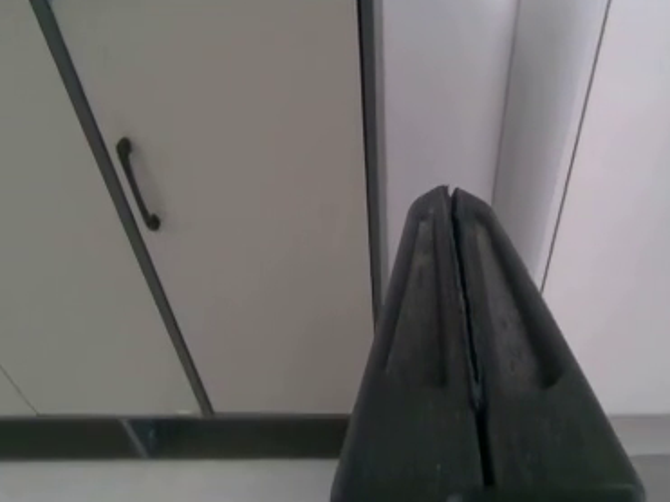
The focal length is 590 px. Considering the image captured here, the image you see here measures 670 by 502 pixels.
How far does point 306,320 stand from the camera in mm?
766

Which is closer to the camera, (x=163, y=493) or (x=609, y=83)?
(x=609, y=83)

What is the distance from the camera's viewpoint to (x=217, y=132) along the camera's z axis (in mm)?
573

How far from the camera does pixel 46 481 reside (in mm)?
1090

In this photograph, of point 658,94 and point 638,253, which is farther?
point 638,253

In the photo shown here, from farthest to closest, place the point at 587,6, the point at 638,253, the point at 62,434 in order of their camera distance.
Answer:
the point at 62,434, the point at 638,253, the point at 587,6

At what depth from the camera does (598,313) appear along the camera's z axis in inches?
28.44

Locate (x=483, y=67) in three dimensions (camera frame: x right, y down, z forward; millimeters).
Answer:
(206, -256, 816)

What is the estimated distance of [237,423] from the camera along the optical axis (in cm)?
104.4

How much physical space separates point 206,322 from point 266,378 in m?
0.14

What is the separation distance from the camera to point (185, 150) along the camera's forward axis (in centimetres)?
59.4

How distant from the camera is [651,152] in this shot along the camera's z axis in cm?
54.3

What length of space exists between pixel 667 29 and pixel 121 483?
1046 millimetres

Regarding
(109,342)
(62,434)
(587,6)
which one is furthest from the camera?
(62,434)

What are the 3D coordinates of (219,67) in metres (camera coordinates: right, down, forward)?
(-0.098, -0.158, 0.526)

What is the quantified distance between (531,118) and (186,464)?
0.81 meters

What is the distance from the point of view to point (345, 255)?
2.216ft

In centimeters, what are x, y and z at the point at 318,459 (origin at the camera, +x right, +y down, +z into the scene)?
(-2.6, 35.9, 105.8)

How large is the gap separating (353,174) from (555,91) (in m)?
0.22

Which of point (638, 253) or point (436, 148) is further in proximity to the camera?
point (436, 148)

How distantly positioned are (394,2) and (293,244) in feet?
1.14

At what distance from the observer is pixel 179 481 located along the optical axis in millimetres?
1063

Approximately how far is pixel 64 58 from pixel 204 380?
0.50 metres
